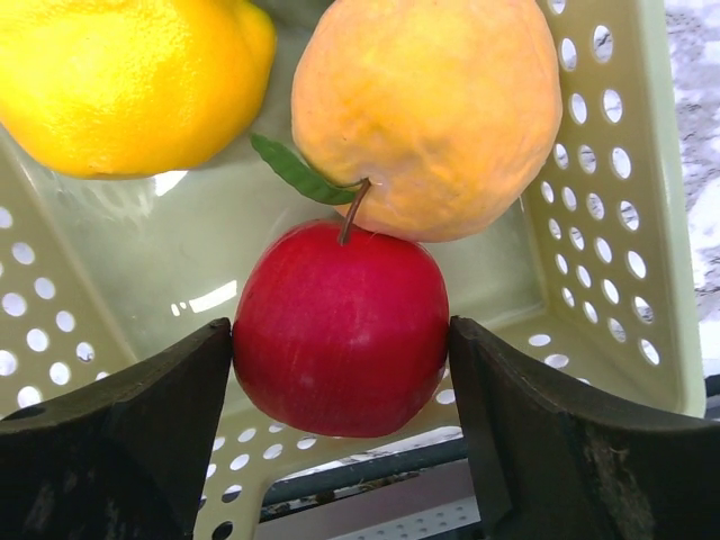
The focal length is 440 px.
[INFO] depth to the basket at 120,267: 18.8 centimeters
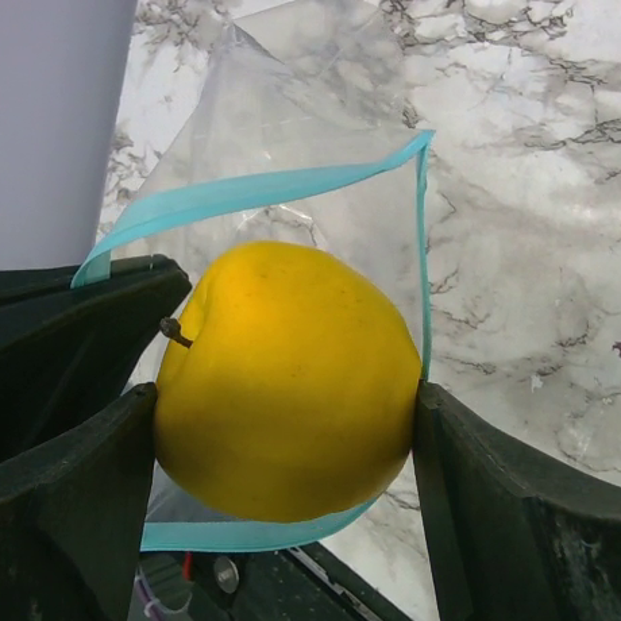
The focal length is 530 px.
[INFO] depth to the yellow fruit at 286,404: 11.5 centimeters
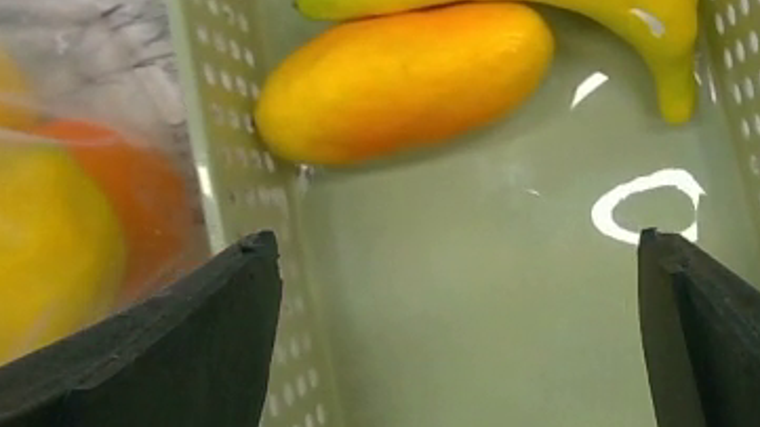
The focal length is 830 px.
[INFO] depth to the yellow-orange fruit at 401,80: 30.3 centimeters
